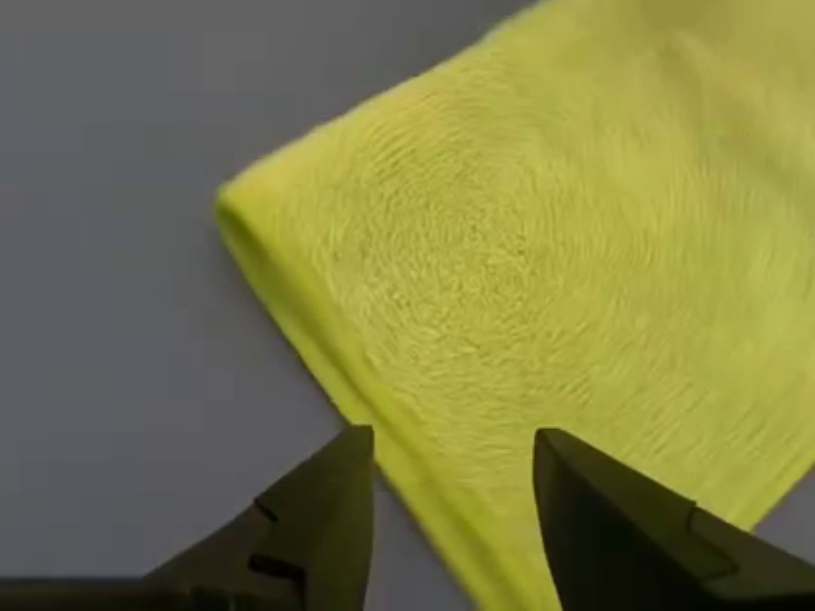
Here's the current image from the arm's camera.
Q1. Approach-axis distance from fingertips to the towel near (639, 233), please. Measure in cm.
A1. roughly 9.1 cm

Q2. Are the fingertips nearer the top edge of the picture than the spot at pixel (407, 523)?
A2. yes

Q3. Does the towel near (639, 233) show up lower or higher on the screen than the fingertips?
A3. higher

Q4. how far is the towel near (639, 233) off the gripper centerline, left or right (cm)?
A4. right: 6.3 cm

